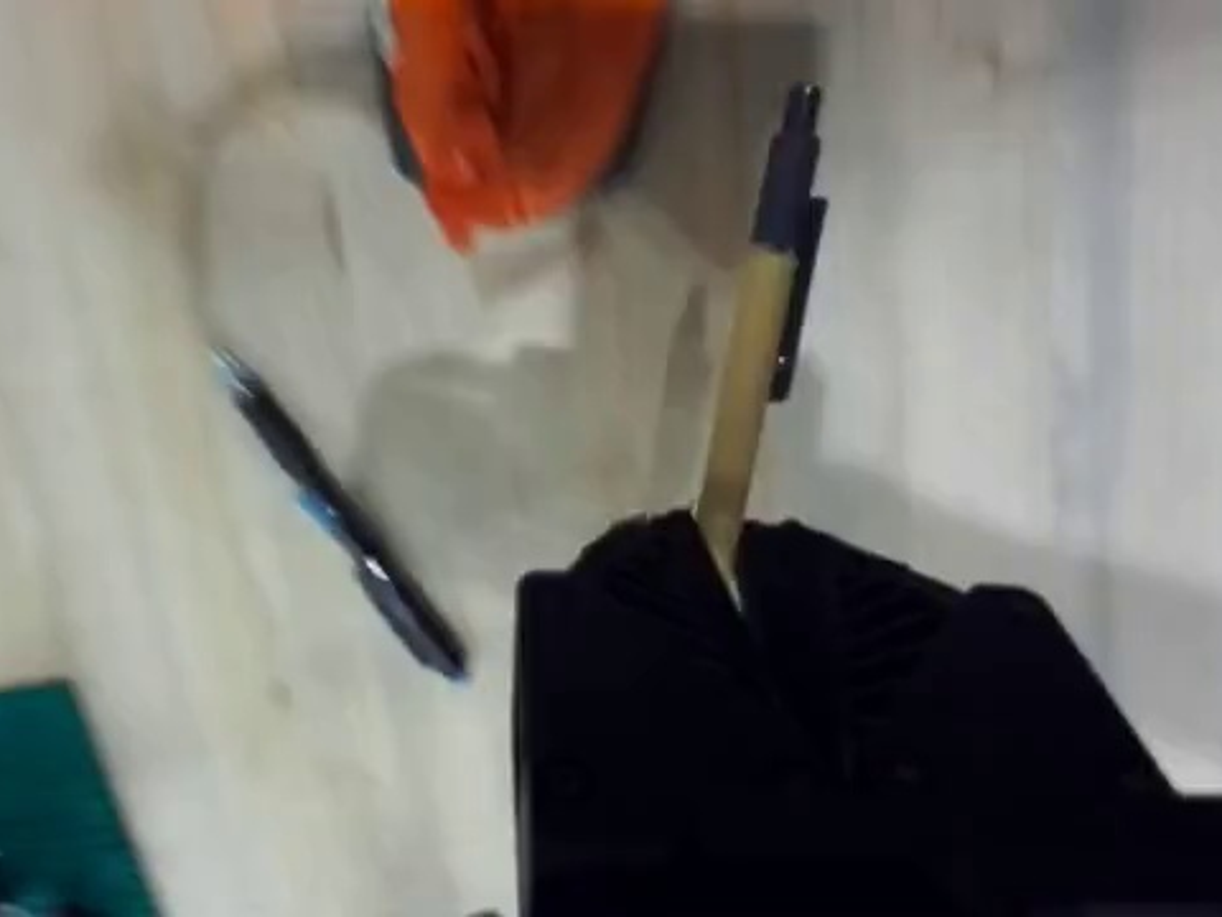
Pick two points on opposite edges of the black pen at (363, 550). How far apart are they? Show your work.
Actual size ~ 15.0 cm
Edges: (212, 350), (462, 681)
Size in the image = sqrt((462 - 212)**2 + (681 - 350)**2) = 415 px
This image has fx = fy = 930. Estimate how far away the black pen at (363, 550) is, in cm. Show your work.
Depth = focal length * actual size / size in the image = 930 * 15.0 / 415 = 33.6 cm
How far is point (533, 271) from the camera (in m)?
0.308
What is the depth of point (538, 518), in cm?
33.2
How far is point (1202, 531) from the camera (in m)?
0.312
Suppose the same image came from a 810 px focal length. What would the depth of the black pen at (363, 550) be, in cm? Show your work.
Depth = focal length * actual size / size in the image = 810 * 15.0 / 415 = 29.3 cm
